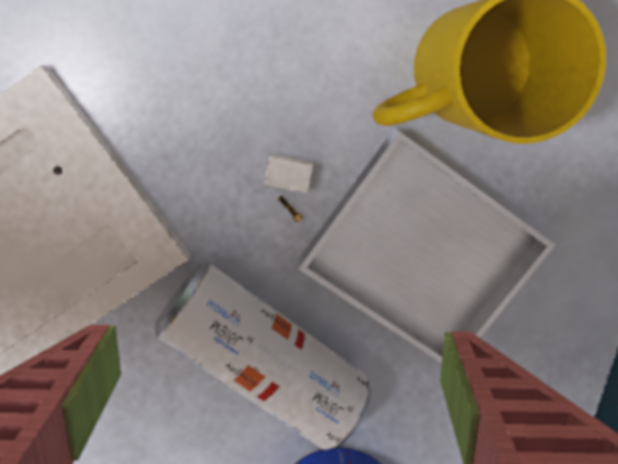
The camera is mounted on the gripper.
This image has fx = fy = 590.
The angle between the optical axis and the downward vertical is 16°.
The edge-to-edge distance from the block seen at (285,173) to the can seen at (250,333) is 6 centimetres.
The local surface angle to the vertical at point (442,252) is 90°.
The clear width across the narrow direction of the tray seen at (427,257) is 10 centimetres.
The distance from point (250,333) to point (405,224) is 12 centimetres.
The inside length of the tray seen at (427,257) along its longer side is 12 centimetres.
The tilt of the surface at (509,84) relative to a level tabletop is 0°.
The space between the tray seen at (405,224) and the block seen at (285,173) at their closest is 2 centimetres.
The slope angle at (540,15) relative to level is 90°.
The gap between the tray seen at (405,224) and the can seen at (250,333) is 3 centimetres.
